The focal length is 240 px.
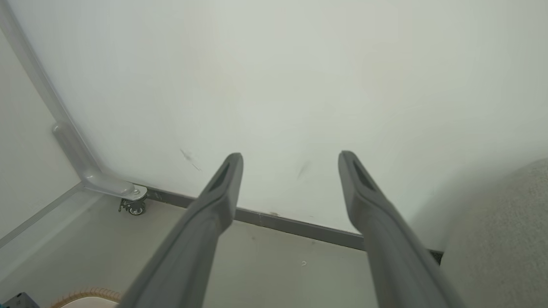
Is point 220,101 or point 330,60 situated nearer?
point 330,60

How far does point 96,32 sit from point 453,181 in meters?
0.66

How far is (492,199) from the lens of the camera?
26.7 centimetres

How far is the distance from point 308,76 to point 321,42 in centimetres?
5.0

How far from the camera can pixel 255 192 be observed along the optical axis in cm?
53.9

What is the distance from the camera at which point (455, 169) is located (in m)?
0.34

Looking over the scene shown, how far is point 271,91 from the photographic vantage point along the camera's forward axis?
14.90 inches

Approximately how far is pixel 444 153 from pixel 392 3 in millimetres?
213

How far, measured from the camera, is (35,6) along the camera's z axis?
1.461ft

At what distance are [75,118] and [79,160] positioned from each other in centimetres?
11.1

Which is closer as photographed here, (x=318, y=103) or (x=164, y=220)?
(x=318, y=103)

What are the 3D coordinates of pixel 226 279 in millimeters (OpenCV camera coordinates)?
(-98, 259, 501)

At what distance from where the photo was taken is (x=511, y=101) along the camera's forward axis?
269mm

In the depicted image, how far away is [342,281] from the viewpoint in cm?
47.8

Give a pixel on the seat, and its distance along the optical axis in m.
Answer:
(527, 245), 0.199 m

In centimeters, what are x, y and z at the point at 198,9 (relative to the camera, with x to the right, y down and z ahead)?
(-10.9, -20.9, 34.3)

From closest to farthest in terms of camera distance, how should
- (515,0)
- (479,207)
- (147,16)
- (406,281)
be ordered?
1. (406,281)
2. (515,0)
3. (479,207)
4. (147,16)

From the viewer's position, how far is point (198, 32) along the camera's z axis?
0.36 metres

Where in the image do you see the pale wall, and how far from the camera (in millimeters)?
(282, 73), 355 millimeters
